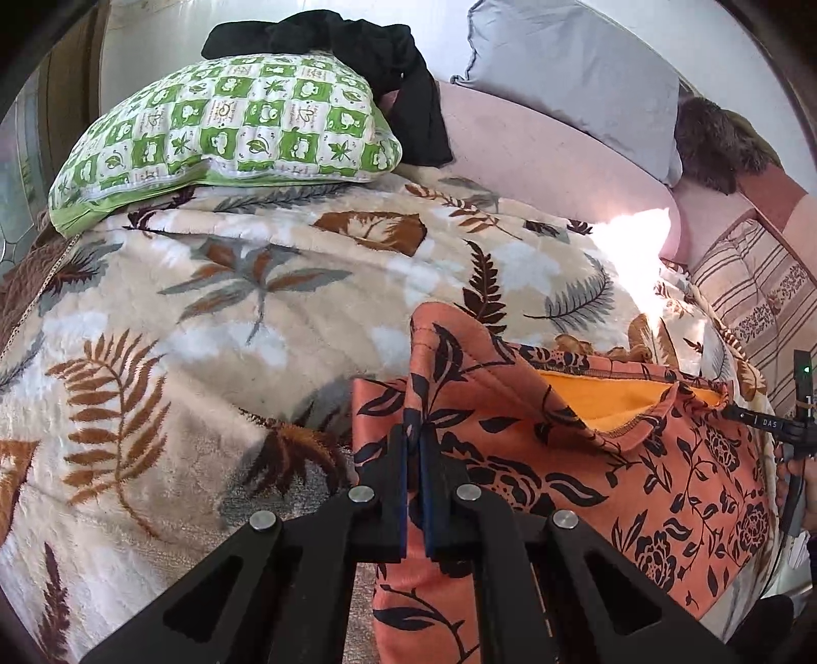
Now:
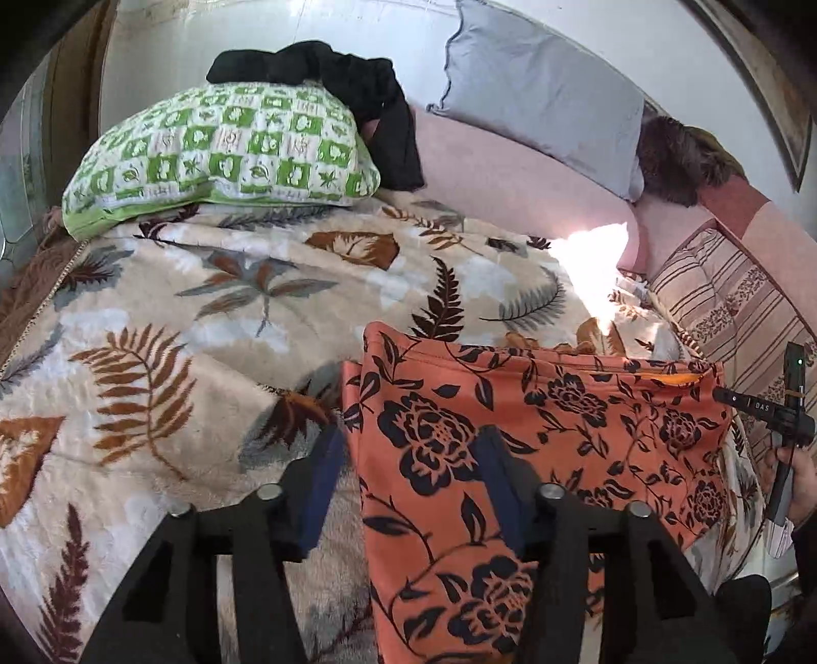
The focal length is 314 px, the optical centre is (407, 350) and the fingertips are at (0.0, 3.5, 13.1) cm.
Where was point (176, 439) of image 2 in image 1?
[145, 482]
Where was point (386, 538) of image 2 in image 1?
[403, 633]
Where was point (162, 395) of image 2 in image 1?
[134, 421]
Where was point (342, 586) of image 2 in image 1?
out of view
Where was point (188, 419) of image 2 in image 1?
[160, 454]
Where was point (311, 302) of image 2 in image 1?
[317, 298]
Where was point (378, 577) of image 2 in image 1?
out of view
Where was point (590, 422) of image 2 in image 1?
[652, 450]
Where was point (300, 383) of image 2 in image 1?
[299, 407]
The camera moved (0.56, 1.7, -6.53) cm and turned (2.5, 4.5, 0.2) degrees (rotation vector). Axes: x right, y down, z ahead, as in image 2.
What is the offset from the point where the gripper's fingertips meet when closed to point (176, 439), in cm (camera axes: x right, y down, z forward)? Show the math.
Match in image 1: (145, 482)
Lens distortion: too large to triangulate
Depth ≈ 16.9 cm
Right of the camera ≈ -16.1 cm
Down from the camera ≈ 6.2 cm
Offset = (right, down, depth) - fingertips = (-16.1, 6.2, 16.9) - (0.0, 3.5, 13.1) = (-16.1, 2.7, 3.8) cm
If I closed now, would that point be between the fingertips? no
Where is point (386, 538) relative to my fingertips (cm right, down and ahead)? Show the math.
Match in image 1: (403, 633)
Lens distortion: too large to triangulate
Depth ≈ 15.3 cm
Right of the camera ≈ -1.2 cm
Down from the camera ≈ 10.5 cm
Offset = (right, down, depth) - fingertips = (-1.2, 10.5, 15.3) - (0.0, 3.5, 13.1) = (-1.2, 7.0, 2.2) cm
If I closed now, would that point be between the fingertips? no
